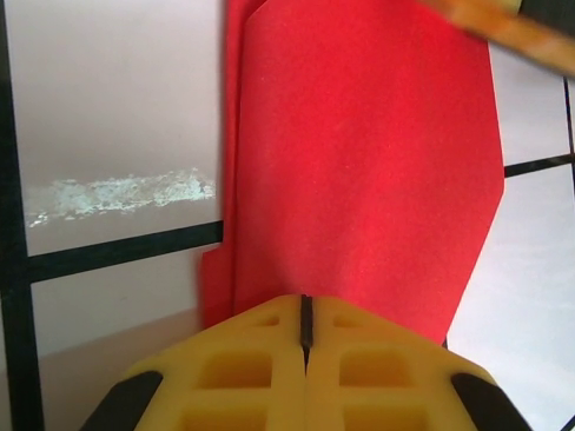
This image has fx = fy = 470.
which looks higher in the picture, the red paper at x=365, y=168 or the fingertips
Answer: The red paper at x=365, y=168
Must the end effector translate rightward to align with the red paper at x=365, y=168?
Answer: Yes
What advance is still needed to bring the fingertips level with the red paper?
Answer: ~30 millimetres
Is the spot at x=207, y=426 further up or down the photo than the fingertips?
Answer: Down
